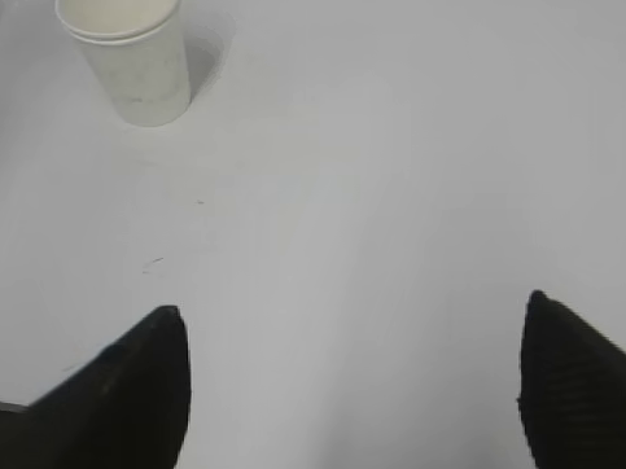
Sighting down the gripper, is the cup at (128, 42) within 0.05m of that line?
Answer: No
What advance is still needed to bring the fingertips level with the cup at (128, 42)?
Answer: 0.286m
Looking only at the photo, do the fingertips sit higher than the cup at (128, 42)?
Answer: No
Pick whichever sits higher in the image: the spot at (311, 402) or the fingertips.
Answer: The fingertips
